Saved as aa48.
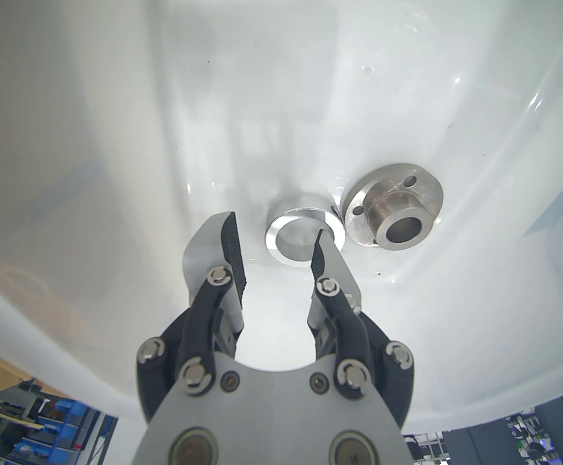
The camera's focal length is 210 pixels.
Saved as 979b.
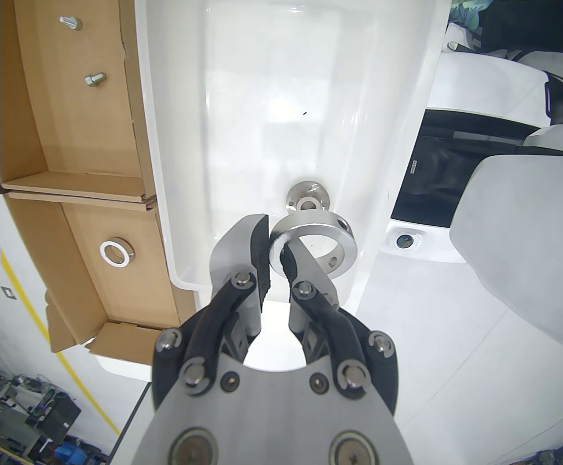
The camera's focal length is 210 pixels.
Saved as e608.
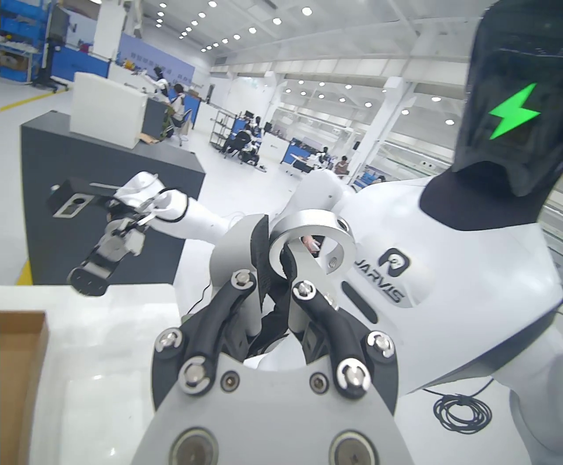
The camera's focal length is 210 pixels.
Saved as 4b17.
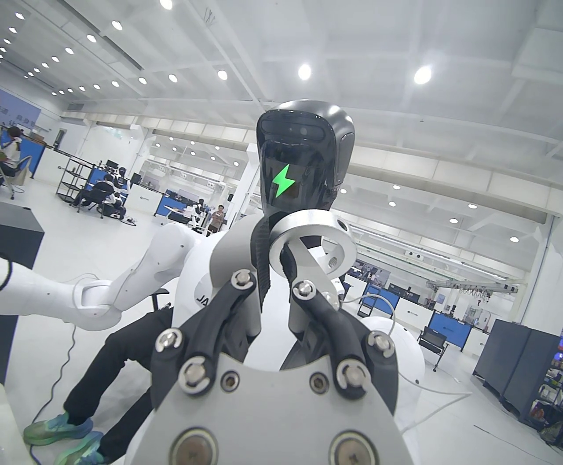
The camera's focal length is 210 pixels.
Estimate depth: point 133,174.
647.2 cm
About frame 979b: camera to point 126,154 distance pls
27.0 cm
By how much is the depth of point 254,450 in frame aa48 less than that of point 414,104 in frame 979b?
9.9 cm
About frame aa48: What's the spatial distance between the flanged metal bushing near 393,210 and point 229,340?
9.8 cm
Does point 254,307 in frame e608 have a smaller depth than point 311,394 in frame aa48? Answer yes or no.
no
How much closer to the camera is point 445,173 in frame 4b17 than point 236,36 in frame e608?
146.5 cm
